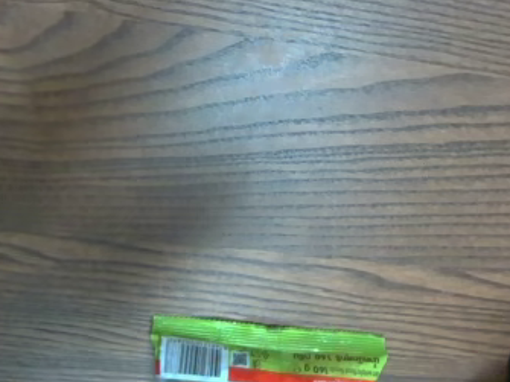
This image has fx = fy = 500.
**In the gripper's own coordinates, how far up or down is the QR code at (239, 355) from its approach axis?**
Shift 138 mm down.

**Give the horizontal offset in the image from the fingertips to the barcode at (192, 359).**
24 mm to the left, roughly.

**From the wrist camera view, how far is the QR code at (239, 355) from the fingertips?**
Close to 196 mm.

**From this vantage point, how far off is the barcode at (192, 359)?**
Approximately 275 mm.

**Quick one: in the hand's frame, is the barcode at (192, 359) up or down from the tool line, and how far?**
It's 135 mm down in the gripper's frame.

